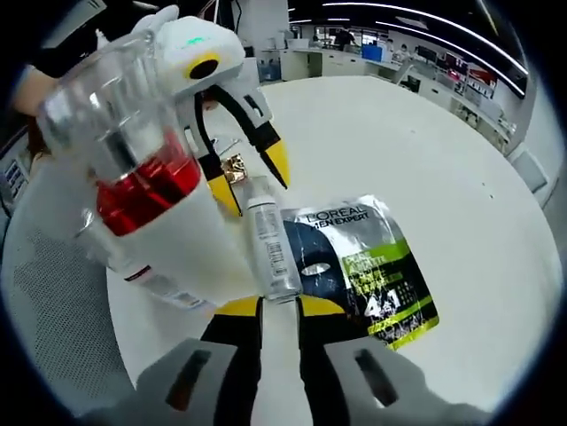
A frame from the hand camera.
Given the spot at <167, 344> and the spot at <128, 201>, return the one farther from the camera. The spot at <167, 344> is farther.
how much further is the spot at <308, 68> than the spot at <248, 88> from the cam The gap is 2.562 m.
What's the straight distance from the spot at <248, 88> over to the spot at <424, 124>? About 0.469 m.
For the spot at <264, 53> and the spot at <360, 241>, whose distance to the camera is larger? My answer is the spot at <264, 53>.
